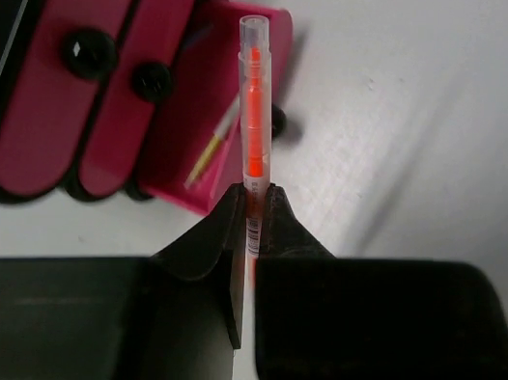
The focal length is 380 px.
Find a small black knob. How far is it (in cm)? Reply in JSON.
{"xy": [89, 52], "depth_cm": 20.6}
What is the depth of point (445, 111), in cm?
28.8
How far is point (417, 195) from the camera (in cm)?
28.8
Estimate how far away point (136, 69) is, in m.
0.26
